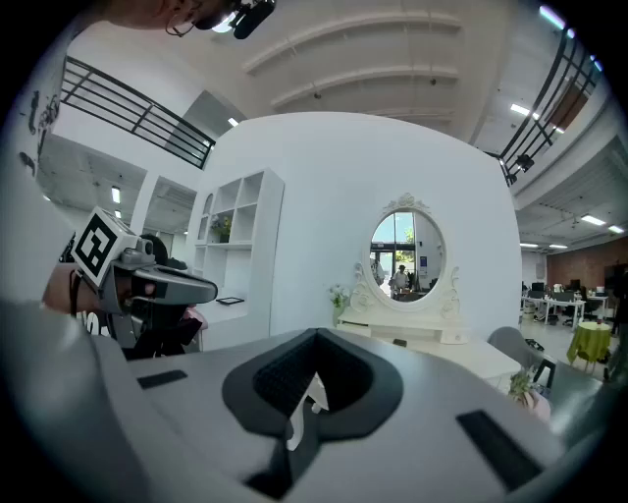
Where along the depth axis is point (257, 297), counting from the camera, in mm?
About 1047 millimetres from the camera.
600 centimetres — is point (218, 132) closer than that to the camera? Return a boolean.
true
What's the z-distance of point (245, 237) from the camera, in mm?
Looks like 1218 millimetres.
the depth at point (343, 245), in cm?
Point (343, 245) sits about 99.9 centimetres away.
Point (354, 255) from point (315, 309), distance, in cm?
Estimated: 46.8 centimetres.
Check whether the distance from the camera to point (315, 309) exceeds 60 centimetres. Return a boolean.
true
